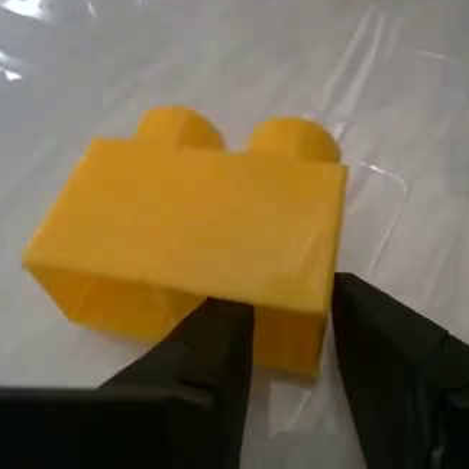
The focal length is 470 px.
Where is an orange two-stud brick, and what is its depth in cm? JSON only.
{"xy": [194, 223], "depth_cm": 9.7}
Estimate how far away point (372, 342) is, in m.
0.077
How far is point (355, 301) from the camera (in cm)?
8.7
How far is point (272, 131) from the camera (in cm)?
11.5
